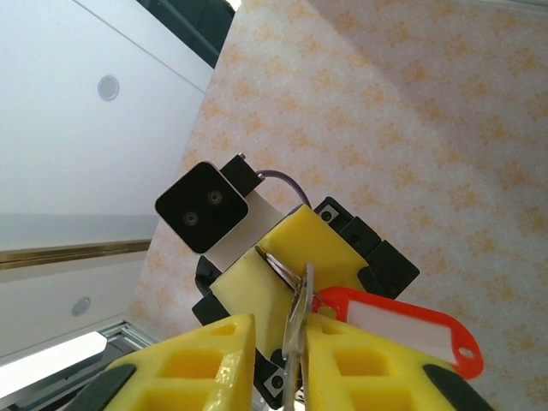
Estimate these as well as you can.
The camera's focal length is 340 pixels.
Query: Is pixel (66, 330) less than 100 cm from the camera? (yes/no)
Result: No.
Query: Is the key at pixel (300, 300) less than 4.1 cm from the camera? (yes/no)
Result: No.
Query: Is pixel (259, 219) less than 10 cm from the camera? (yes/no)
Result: No.
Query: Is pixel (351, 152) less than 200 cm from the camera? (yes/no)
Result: Yes.
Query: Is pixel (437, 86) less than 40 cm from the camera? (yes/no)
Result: No.
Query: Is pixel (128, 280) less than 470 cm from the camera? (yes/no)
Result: Yes.
